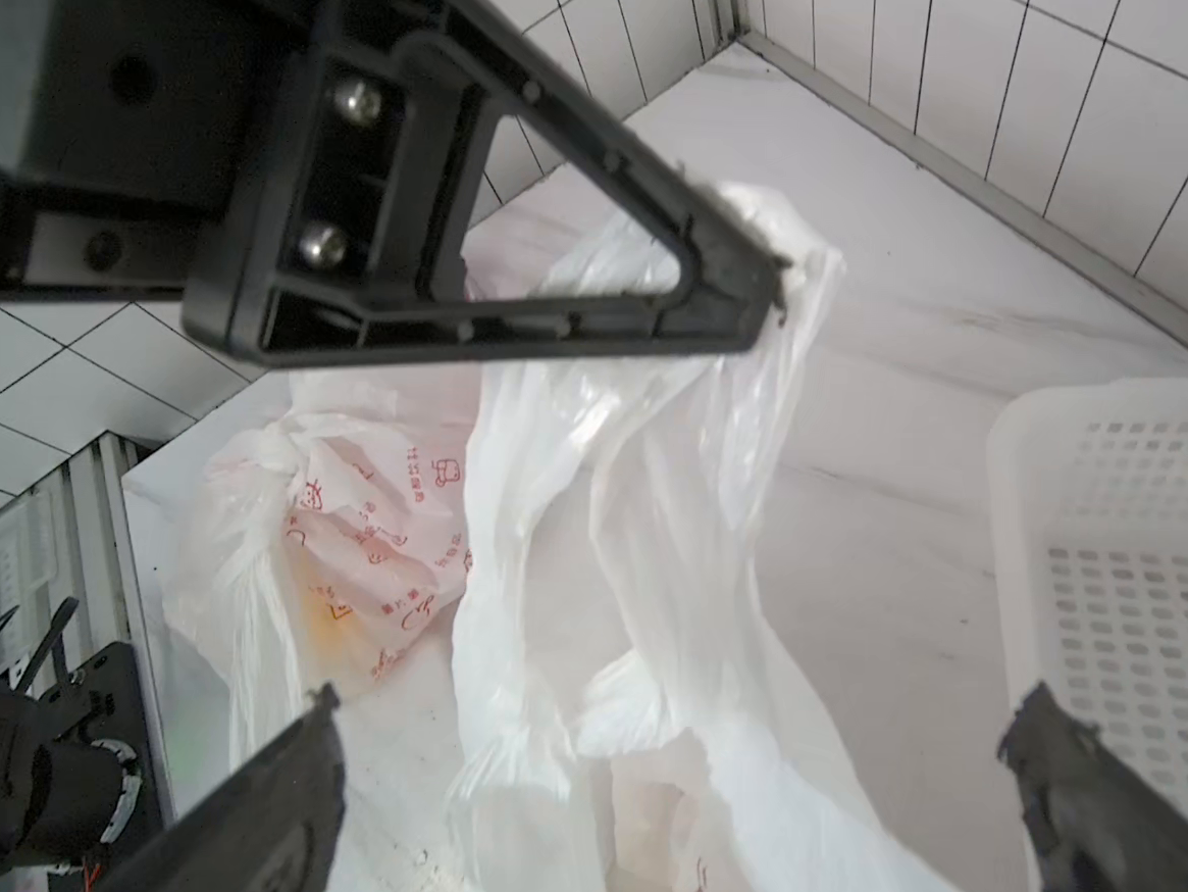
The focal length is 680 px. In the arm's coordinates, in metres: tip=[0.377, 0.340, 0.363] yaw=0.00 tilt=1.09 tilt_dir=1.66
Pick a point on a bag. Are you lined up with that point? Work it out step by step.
Bag: at (323, 560)
Going straight down, the gripper lands at: (779, 845)
Error right in the picture ≈ -0.248 m
Error up in the picture ≈ 0.122 m
Picture right, in the arm's axes = (cos(yaw), sin(yaw)) = (cos(0.00), sin(0.00)) = (1.000, 0.000)
Picture up, in the arm's axes = (-sin(yaw), cos(yaw)) = (0.000, 1.000)
Move = error right · picture right + error up · picture up = -0.248 · (1.000, 0.000) + 0.122 · (0.000, 1.000) = (-0.248, 0.122) m
Goal = tip + move = (0.377, 0.340) + (-0.248, 0.122) = (0.129, 0.462) m
Distance to move = √((-0.248)² + 0.122²) = 0.276 m
Lined up (within 0.02 m)? 0.276 ≥ 0.02, so no
